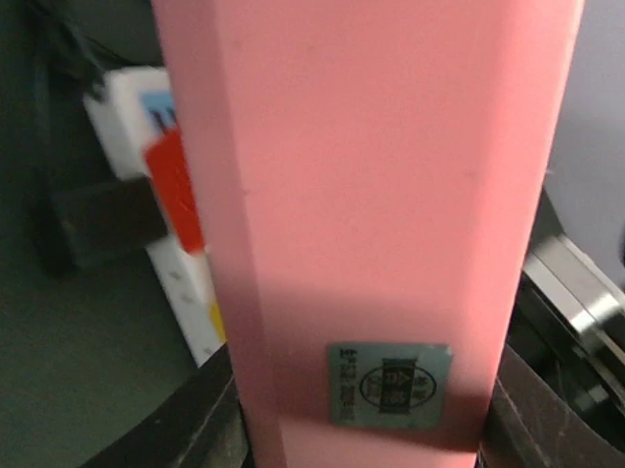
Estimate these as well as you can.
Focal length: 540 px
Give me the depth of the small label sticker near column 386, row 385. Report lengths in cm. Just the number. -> 6.7
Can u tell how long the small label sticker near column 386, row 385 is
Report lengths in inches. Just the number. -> 0.6
